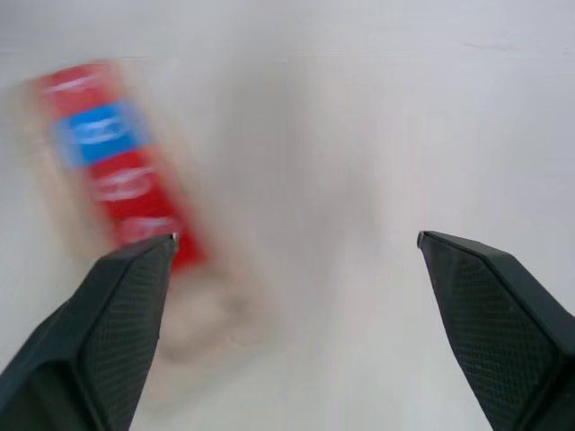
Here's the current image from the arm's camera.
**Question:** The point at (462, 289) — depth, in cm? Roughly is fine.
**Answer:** I'd estimate 8 centimeters.

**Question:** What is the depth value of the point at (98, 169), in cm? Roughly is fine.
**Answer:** Estimated at 18 centimeters.

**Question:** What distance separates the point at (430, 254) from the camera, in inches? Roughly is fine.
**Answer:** Its depth is about 4 inches.

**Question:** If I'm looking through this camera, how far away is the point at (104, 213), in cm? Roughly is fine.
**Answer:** The camera is 17 centimeters from the point at (104, 213).

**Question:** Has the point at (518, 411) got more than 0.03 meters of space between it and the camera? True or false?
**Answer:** True.

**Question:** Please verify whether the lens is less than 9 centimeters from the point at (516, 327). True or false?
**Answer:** True.

